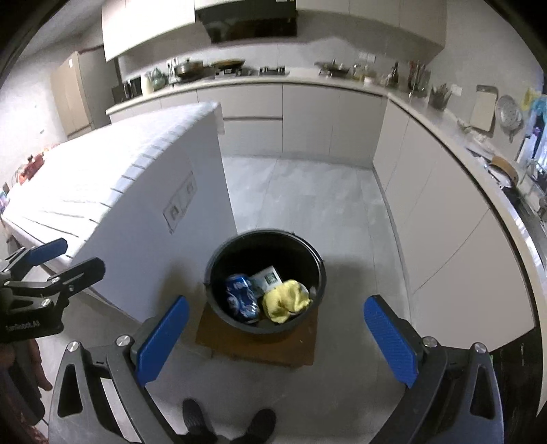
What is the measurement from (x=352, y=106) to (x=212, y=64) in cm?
132.6

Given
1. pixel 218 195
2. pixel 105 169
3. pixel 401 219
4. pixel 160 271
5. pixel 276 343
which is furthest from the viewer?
pixel 401 219

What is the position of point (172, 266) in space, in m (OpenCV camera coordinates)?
(-0.294, 0.088, 0.542)

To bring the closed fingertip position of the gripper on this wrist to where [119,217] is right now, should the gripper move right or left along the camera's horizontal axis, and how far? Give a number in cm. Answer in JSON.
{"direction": "left", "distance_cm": 28.6}

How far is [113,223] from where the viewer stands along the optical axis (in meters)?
0.291

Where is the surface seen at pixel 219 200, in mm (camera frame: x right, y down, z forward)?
(-233, -145, 851)

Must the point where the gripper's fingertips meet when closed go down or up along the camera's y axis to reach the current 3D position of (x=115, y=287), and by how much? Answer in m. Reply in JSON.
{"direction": "down", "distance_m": 0.064}

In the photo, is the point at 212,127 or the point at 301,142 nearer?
the point at 212,127

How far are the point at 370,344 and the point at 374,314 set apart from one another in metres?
1.021

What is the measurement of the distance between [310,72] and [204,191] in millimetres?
1710

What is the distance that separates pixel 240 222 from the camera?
1404 mm

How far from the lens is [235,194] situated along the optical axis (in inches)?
62.91

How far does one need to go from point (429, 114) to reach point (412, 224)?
0.719m

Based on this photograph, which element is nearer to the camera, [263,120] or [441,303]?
[441,303]

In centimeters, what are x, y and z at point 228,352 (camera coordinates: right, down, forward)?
(-13.7, 33.7, 52.7)

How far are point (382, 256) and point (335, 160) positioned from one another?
1052 millimetres

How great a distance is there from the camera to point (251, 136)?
1.780 m

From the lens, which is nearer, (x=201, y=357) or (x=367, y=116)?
(x=201, y=357)

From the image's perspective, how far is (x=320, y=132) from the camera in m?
1.643

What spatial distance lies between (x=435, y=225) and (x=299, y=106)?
4.408 feet

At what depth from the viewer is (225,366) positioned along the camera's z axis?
838 millimetres

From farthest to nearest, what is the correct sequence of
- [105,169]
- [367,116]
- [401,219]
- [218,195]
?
[367,116] → [401,219] → [218,195] → [105,169]

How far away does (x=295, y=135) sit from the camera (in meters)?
1.705

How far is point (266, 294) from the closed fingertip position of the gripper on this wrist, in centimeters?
36.6

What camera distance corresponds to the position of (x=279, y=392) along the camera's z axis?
75.8 centimetres

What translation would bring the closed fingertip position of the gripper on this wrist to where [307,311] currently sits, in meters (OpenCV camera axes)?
(0.057, 0.103, 0.233)

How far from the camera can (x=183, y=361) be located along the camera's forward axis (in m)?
0.837
